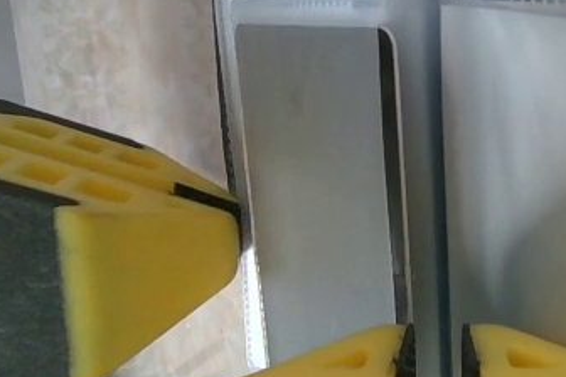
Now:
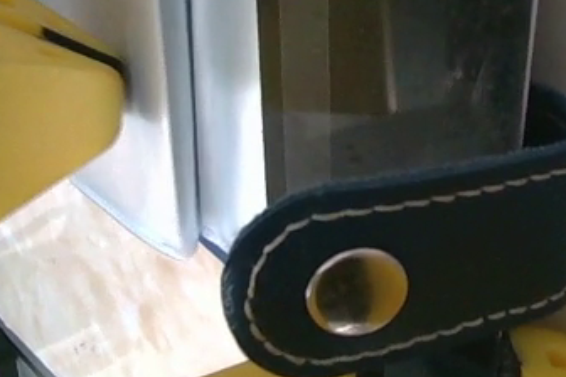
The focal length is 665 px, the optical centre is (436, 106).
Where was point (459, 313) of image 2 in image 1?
moved
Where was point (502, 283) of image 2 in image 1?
moved
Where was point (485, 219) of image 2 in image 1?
moved
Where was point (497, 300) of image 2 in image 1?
moved
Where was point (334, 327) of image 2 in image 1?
moved
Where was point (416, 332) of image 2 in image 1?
moved
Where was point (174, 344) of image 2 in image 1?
out of view
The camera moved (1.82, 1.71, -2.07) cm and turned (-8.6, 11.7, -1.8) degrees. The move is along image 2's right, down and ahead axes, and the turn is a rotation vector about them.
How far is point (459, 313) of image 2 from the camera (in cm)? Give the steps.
Same point in image 1: it moved, so can't triangulate
Estimated depth ≈ 7.0 cm
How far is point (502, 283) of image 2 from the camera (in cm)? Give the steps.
Same point in image 1: it moved, so can't triangulate
Estimated depth ≈ 7.2 cm
